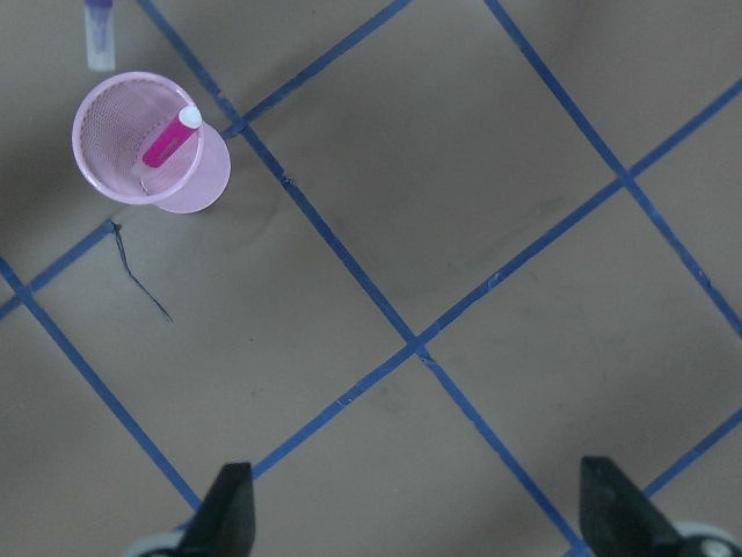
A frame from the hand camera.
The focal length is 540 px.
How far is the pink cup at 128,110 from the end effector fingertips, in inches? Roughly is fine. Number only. 15
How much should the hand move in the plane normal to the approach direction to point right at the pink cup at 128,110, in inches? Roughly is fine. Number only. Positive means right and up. (-8, 6)
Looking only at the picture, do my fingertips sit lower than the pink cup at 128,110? yes
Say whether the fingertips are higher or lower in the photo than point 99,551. higher
